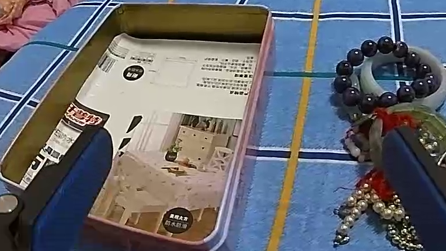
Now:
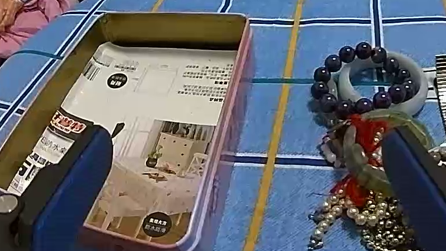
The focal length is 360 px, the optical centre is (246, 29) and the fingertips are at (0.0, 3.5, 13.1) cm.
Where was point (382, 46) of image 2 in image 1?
[402, 41]
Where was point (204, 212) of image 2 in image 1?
[231, 207]
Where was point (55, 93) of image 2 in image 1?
[69, 84]
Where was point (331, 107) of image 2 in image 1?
[354, 101]
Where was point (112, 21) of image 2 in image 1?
[128, 12]
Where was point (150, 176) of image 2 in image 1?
[170, 170]
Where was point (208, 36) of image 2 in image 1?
[227, 28]
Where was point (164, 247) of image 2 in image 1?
[188, 244]
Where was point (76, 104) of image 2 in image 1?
[91, 96]
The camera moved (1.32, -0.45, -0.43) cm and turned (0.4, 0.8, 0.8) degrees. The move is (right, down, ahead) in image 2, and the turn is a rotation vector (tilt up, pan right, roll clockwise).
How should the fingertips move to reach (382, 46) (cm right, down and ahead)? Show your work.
In image 1: (402, 41)
Lens distortion: too large to triangulate
Depth by eye ≈ 28.1 cm
Right of the camera ≈ 11.1 cm
Down from the camera ≈ 1.5 cm
From the fingertips = (right, down, depth) − fingertips = (11.1, 1.5, 28.1) − (0.0, 3.5, 13.1) = (11.1, -2.0, 15.0) cm
Would closing now pinch that exact spot? no
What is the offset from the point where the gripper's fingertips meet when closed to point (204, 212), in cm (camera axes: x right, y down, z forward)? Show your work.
In image 1: (231, 207)
Lens distortion: too large to triangulate
Depth by eye ≈ 16.9 cm
Right of the camera ≈ -2.2 cm
Down from the camera ≈ 9.5 cm
From the fingertips = (right, down, depth) − fingertips = (-2.2, 9.5, 16.9) − (0.0, 3.5, 13.1) = (-2.2, 6.0, 3.8) cm
Would closing now pinch that exact spot? no
